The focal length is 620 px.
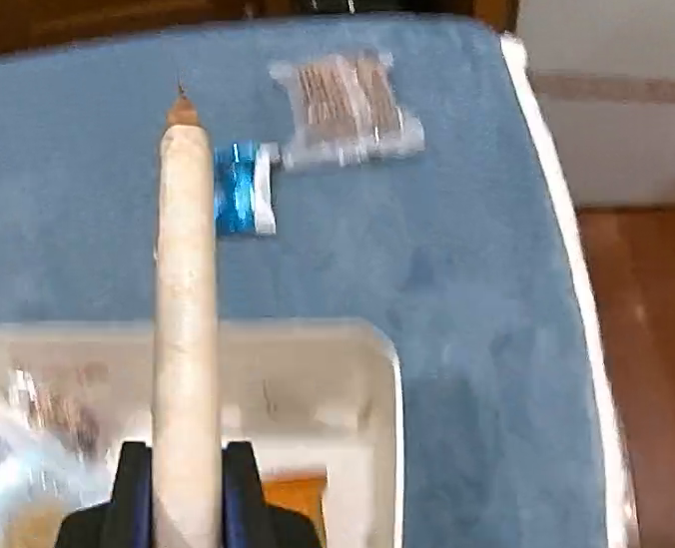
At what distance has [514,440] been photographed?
0.339 meters

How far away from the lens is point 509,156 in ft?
1.526

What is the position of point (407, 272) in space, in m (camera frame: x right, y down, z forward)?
(0.047, -0.001, 0.406)

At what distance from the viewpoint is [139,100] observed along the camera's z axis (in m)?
0.519

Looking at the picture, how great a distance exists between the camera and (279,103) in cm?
50.7

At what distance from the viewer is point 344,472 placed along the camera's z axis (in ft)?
1.071

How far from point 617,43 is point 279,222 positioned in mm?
837

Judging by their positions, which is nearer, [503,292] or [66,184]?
[503,292]

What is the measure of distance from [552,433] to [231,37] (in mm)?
460

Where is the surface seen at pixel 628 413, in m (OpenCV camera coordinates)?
(0.567, 0.249, 1.049)

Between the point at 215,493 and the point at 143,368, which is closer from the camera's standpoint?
the point at 215,493

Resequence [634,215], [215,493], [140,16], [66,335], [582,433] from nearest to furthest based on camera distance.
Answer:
1. [215,493]
2. [66,335]
3. [582,433]
4. [634,215]
5. [140,16]

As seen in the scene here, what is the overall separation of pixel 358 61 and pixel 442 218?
151 mm

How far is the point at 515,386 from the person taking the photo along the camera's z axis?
35.8 centimetres

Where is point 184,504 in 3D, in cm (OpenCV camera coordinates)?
(-2.7, 4.3, 10.6)

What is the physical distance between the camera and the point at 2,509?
25.1 cm

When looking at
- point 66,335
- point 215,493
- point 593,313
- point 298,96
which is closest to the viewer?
point 215,493

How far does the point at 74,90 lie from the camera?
536 mm

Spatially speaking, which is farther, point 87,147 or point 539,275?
point 87,147

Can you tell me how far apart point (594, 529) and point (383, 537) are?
13.4 centimetres

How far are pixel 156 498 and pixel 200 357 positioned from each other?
3.1 centimetres

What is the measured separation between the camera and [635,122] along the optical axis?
109.5 centimetres

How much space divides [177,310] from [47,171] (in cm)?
41.6
